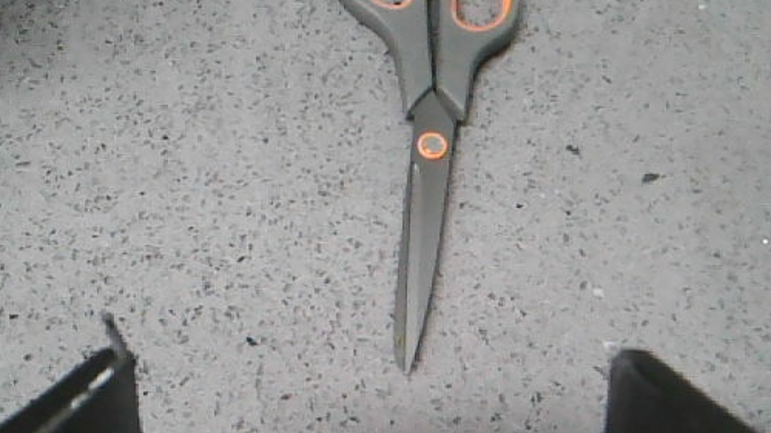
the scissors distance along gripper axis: 18.9 cm
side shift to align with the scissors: 2.3 cm to the right
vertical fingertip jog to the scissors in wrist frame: 1.8 cm up
